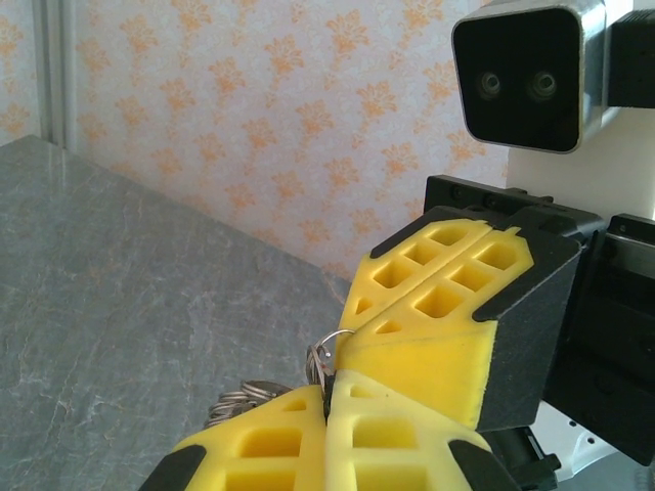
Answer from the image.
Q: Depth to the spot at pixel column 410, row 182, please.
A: 61.6 cm
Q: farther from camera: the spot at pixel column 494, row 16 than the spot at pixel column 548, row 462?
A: No
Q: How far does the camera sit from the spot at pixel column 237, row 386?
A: 47.5 cm
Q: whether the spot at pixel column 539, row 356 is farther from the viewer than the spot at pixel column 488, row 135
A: No
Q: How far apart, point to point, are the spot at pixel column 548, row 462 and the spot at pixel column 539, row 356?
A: 33.8 cm
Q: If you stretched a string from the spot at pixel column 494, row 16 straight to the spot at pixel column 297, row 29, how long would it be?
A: 48.2 cm
